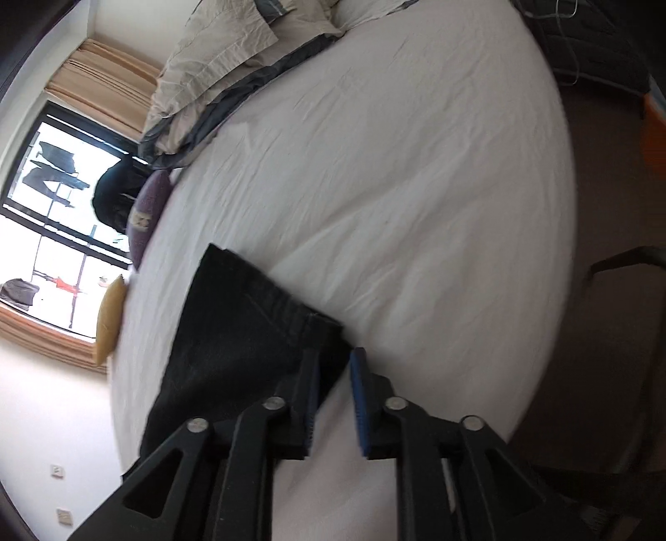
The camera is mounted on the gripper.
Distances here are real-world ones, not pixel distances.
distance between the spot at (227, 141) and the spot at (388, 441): 68.4 cm.
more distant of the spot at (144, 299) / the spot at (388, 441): The spot at (144, 299).
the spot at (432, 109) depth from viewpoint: 17.2 cm.
